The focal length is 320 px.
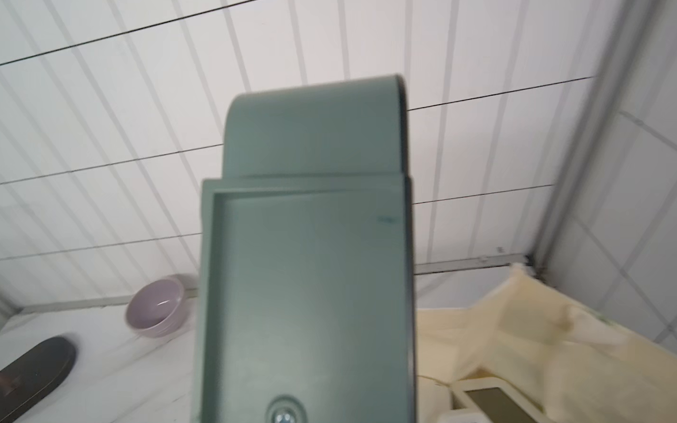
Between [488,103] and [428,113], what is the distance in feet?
0.266

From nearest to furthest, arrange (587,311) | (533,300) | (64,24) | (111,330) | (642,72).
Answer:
(587,311), (533,300), (64,24), (642,72), (111,330)

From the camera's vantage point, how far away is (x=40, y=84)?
42.6 centimetres

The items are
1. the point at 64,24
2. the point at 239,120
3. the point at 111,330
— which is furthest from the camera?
the point at 111,330

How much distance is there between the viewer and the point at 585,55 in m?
0.453

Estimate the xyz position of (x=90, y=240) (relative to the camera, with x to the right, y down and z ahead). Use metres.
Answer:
(-0.500, 0.053, 0.588)

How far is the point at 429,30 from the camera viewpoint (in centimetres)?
42.4

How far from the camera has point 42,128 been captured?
0.461m

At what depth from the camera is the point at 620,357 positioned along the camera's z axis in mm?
260

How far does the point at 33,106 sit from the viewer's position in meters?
0.442

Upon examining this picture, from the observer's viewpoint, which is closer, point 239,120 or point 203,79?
point 239,120

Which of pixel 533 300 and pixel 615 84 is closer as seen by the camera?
pixel 533 300

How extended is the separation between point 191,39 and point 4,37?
252 millimetres

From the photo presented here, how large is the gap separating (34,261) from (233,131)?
845 mm

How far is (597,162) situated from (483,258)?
22.7cm

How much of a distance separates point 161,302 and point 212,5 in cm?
50.8

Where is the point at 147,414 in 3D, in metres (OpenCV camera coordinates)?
(-0.316, 0.312, 0.476)

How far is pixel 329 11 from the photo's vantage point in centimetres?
40.4

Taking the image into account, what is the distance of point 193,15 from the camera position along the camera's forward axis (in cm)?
39.7

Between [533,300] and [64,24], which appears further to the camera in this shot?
[64,24]

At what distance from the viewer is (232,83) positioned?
443 millimetres

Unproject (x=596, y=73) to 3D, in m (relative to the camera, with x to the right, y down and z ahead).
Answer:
(0.328, -0.164, 0.464)

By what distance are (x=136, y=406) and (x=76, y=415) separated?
109 millimetres
